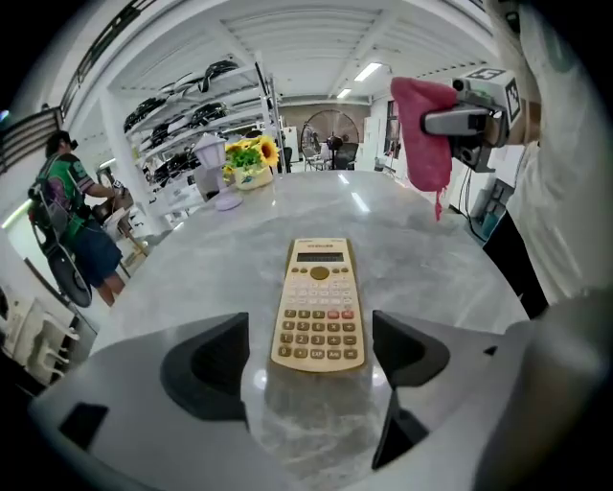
As far as I can tell, the calculator seen at (321, 305) is 12.6 cm from the camera.
Comparing the point at (268, 289) and the point at (194, 253), the smaller distance from the camera belongs to the point at (268, 289).
The point at (359, 308) is at a depth of 12.2 cm.
The direct distance between the point at (194, 253) and the calculator seen at (321, 305) works out to 24.1 cm.
Between the point at (338, 221) and the point at (383, 236), the greater distance from the camera belongs to the point at (338, 221).
Comparing how far the point at (372, 261) and the point at (273, 179) are from the camera, the farther is the point at (273, 179).
